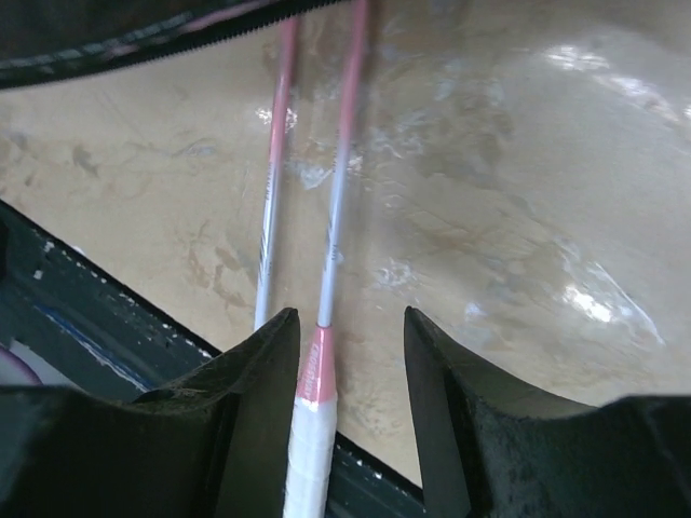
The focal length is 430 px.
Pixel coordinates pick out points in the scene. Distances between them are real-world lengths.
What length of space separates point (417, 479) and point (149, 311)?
21.2 cm

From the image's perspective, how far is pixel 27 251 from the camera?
316 millimetres

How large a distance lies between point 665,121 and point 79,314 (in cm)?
37.7

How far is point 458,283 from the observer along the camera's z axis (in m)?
0.214

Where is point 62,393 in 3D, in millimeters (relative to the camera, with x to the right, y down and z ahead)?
(-24, 10, 34)

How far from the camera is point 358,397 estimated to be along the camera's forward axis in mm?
259

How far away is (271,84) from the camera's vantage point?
0.214 m

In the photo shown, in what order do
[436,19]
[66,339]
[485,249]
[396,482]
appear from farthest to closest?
[66,339]
[396,482]
[485,249]
[436,19]

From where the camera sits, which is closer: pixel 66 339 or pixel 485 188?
pixel 485 188

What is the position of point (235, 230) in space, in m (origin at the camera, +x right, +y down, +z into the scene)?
(-0.070, -0.021, 0.251)

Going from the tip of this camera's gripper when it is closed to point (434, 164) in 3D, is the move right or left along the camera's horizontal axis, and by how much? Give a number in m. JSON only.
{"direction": "right", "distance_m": 0.039}

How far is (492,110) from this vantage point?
0.184 meters

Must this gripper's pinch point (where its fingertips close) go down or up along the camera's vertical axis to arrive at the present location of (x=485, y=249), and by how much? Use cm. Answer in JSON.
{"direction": "up", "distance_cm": 2.6}

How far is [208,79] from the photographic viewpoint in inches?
8.86

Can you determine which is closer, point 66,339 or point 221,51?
point 221,51

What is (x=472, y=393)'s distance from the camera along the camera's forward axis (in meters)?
0.073

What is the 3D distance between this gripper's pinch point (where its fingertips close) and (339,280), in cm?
8.9

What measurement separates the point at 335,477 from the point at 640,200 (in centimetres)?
23.9

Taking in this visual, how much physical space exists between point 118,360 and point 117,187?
135mm

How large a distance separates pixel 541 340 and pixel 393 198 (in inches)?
4.00

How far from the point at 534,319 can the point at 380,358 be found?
0.087 meters

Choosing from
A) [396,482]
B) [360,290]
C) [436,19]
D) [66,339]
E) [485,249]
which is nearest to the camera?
[436,19]

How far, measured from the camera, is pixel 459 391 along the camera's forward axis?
7.6cm

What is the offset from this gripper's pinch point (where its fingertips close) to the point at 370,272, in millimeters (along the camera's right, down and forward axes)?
(10, -14, 80)

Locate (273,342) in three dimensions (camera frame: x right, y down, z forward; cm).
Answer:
(-2.0, 1.9, 10.6)

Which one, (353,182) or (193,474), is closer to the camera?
(193,474)

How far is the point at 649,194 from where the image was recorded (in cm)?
17.4
